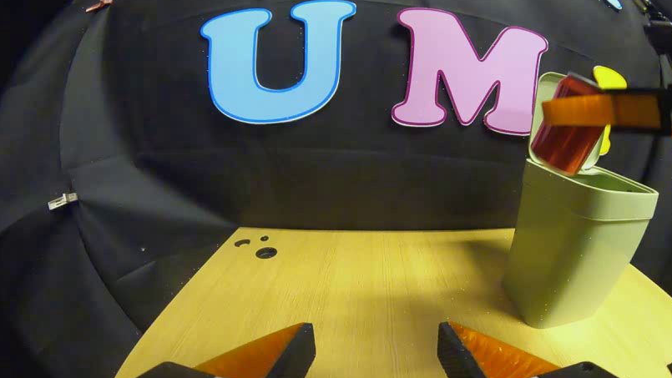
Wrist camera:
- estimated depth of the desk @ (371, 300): 449 millimeters.
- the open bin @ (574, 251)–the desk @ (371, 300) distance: 359 millimeters.
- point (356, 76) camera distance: 504 millimeters.
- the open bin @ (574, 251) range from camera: 240 millimeters.
